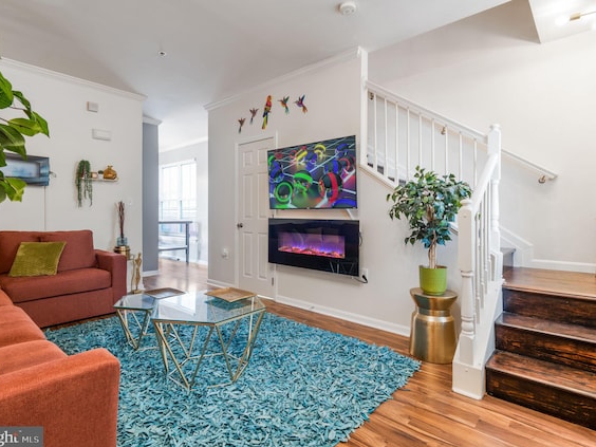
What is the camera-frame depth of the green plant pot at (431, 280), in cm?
247.7
